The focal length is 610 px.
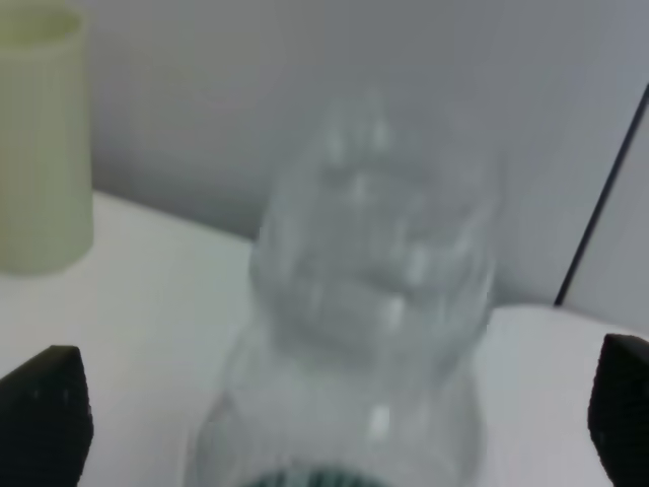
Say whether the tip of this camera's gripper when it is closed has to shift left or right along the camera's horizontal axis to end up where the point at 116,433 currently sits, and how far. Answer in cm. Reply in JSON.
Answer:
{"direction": "left", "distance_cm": 9.6}

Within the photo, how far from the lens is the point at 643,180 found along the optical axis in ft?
1.144

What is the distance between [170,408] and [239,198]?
183 millimetres

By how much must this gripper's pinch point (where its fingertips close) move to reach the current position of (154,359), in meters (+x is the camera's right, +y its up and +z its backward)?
(-0.090, -0.027, -0.194)

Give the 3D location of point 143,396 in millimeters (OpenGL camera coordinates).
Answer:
(-85, -71, -293)

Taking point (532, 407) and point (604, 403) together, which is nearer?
point (604, 403)

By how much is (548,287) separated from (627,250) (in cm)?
5.3

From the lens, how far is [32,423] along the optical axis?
0.098m

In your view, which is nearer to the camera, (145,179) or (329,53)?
(329,53)

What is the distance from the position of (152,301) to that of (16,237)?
7.9cm

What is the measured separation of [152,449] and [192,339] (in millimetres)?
71

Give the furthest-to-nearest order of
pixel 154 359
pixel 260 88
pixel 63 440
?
pixel 260 88 > pixel 154 359 > pixel 63 440

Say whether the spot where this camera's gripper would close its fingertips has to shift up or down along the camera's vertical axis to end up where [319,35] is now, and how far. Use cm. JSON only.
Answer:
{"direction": "up", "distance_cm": 15.3}

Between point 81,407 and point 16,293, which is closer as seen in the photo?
point 81,407

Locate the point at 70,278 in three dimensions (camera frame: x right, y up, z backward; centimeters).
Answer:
(-14.6, -1.8, -35.9)

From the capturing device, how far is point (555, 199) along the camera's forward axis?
14.54 inches

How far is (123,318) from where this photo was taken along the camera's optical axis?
1.103 feet

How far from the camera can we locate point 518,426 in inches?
12.36

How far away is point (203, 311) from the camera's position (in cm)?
34.7

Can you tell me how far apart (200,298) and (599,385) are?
0.269 meters

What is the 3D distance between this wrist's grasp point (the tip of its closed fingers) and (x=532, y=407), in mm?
238

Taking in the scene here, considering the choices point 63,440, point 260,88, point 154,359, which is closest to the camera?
point 63,440

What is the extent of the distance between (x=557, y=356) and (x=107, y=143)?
332 mm

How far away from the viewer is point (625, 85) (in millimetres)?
325

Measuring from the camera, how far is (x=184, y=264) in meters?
0.382

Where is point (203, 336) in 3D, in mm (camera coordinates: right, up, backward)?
(-64, -48, -331)

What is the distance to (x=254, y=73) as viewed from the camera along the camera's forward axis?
37.8 centimetres
